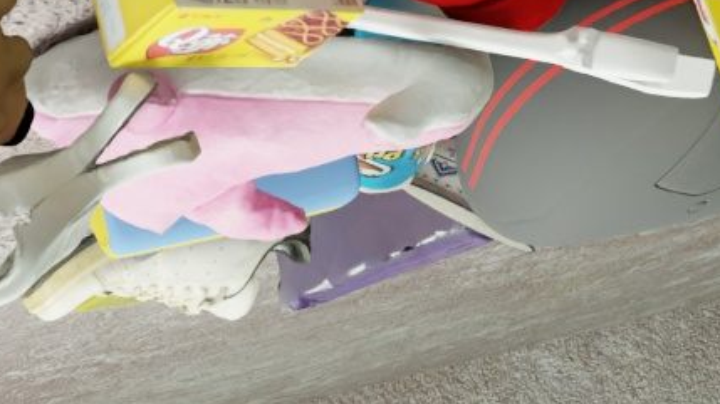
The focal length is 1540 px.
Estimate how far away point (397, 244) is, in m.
1.246
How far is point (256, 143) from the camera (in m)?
0.747
